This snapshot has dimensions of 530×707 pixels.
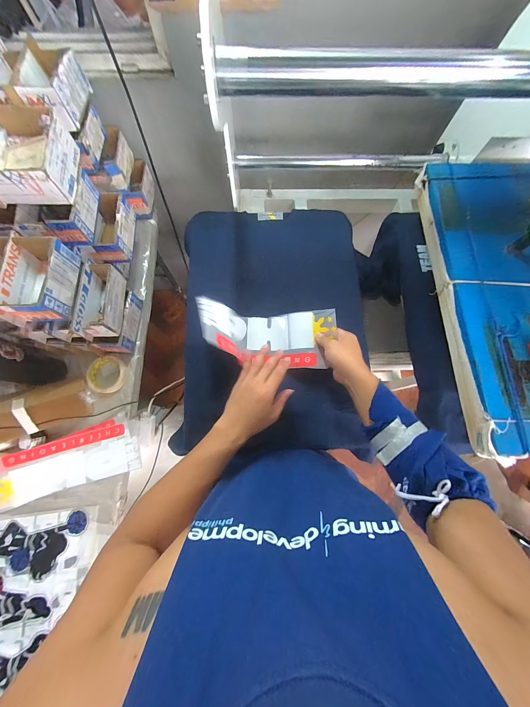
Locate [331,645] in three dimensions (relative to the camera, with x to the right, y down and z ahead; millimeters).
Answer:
(40, 174, 149)

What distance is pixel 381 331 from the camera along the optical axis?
2.225 ft

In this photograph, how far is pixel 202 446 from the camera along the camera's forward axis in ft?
1.281

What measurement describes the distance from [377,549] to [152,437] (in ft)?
2.357

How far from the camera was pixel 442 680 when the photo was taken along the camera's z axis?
13.6 cm

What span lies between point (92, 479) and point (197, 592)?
0.571 meters

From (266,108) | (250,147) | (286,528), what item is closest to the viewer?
(286,528)

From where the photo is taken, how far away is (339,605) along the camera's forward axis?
168 millimetres

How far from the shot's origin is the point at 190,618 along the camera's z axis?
0.170m

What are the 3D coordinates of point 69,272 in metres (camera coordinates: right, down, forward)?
(-0.420, -0.174, 0.539)

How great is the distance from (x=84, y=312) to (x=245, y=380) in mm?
437

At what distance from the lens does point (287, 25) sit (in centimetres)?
53.1

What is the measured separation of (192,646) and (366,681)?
102 millimetres

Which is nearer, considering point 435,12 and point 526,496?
point 435,12

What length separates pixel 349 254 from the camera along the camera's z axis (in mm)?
685

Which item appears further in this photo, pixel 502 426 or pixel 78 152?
pixel 78 152

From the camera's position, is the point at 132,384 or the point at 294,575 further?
the point at 132,384

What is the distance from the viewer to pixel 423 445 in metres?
0.347

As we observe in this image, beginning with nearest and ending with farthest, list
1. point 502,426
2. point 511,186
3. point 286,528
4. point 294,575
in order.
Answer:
point 294,575 < point 286,528 < point 502,426 < point 511,186

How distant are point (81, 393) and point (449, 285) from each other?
87.7cm

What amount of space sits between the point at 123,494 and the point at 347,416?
57.2cm

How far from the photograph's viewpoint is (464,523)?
278 mm

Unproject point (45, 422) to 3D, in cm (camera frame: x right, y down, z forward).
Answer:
(-52.4, 16.5, 59.8)
